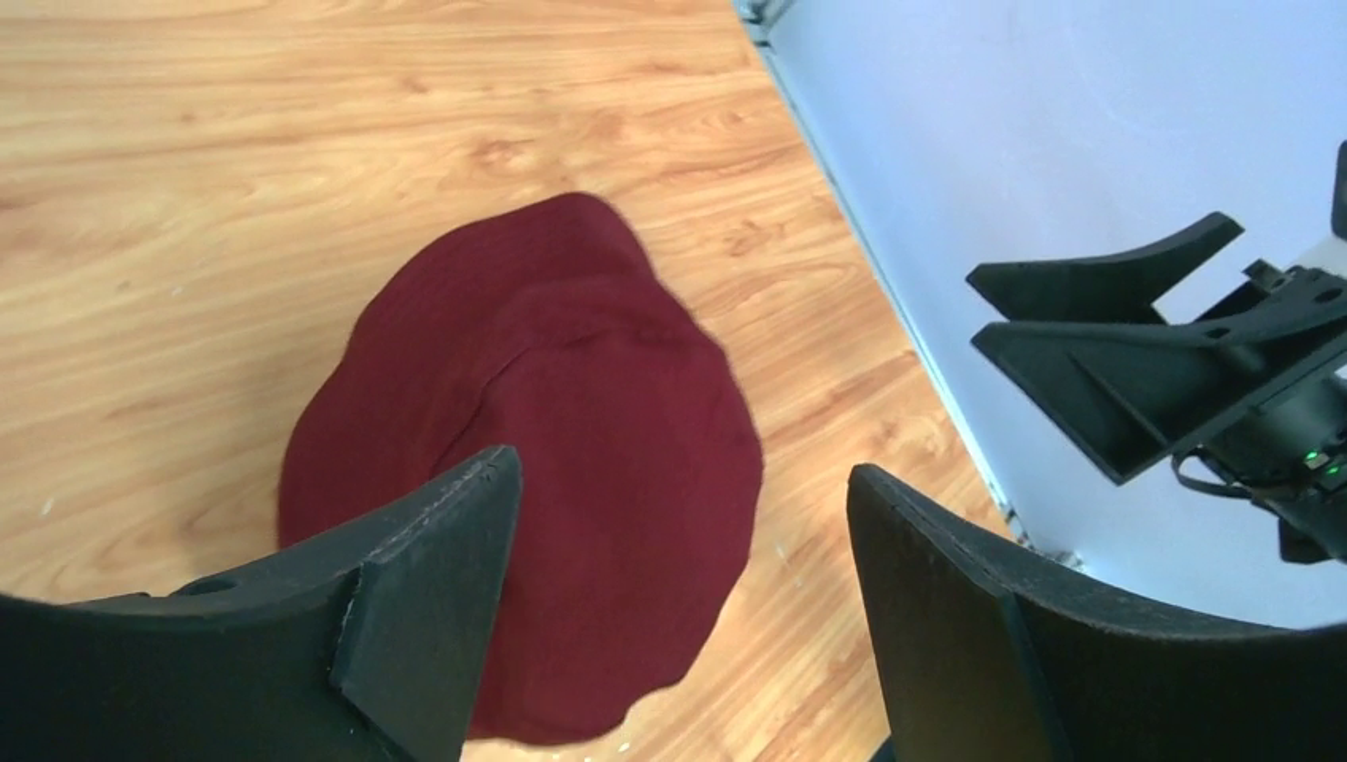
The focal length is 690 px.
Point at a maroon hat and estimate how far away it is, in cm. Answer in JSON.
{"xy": [526, 348], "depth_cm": 23.1}
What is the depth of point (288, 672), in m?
0.065
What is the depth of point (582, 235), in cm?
31.8
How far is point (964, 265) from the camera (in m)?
0.760
